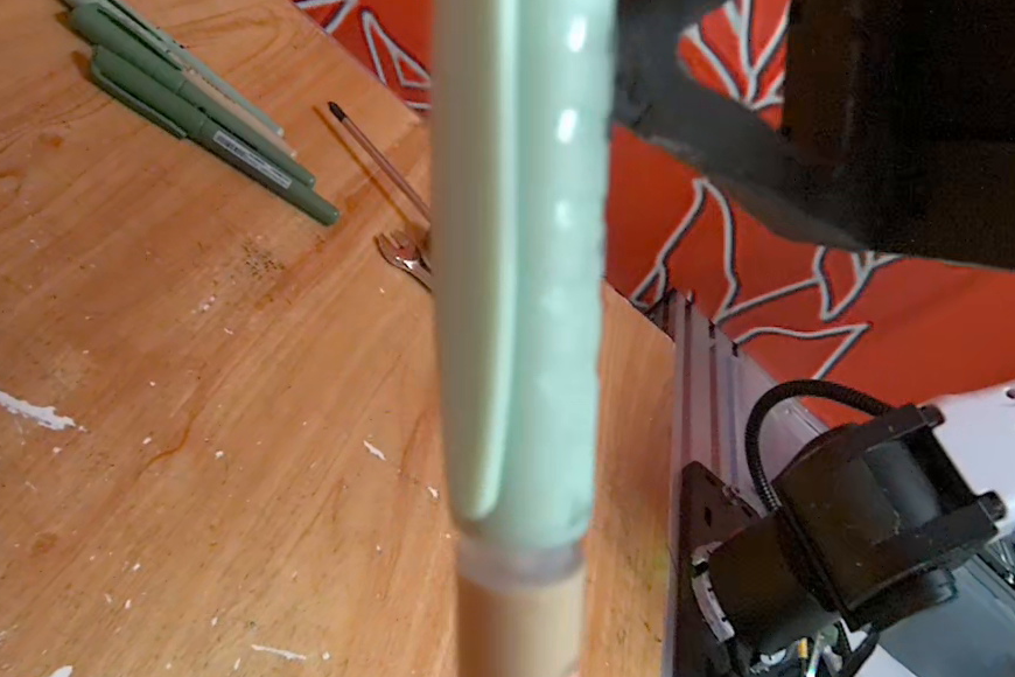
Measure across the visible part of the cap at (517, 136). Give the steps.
True size ≈ 1.3 cm
Opposite edges: (433, 133), (608, 141)
Size in the image = √((608 − 433)² + (141 − 133)²) = 175 px
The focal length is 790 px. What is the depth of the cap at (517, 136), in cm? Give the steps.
Distance from the camera = focal length × true size ÷ size in the image = 790 × 1.3 ÷ 175 = 5.9 cm
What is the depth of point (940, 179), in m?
0.144
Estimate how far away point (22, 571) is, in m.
0.242
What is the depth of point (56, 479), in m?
0.264
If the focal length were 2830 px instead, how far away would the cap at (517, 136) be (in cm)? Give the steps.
Distance from the camera = focal length × true size ÷ size in the image = 2830 × 1.3 ÷ 175 = 21.0 cm
